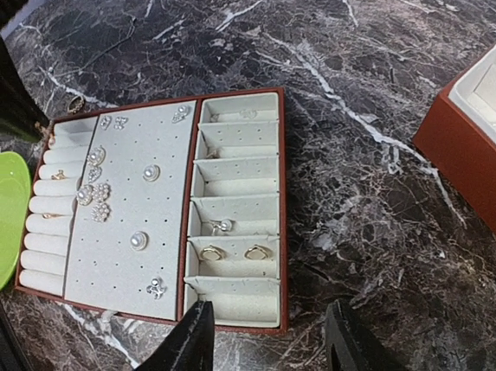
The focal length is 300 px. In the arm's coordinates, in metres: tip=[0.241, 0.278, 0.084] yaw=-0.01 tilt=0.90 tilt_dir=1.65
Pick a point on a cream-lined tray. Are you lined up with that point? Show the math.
Cream-lined tray: at (141, 245)
Where the gripper would land, going straight down: (281, 309)
Offset right in the picture ~ -0.083 m
Offset up in the picture ~ 0.033 m
Picture right, in the arm's axes = (cos(yaw), sin(yaw)) = (cos(-0.01), sin(-0.01)) = (1.000, -0.010)
Picture up, in the arm's axes = (-sin(yaw), cos(yaw)) = (0.010, 1.000)
Move = offset right * picture right + offset up * picture up = -0.083 * (1.000, -0.010) + 0.033 * (0.010, 1.000) = (-0.083, 0.034) m
Goal = tip + move = (0.241, 0.278) + (-0.083, 0.034) = (0.158, 0.312) m
Distance to move = sqrt((-0.083)**2 + 0.034**2) = 0.090 m
Lined up (within 0.02 m)? 0.090 >= 0.02, so no
